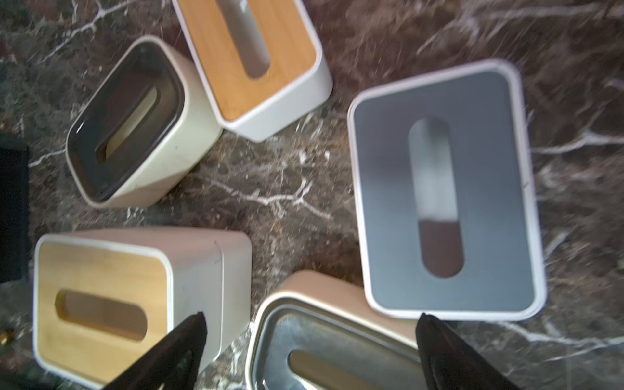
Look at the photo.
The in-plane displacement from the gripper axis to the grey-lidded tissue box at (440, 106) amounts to 10 cm to the right and 7 cm up.
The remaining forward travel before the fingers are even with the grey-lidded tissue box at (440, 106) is 13 cm.
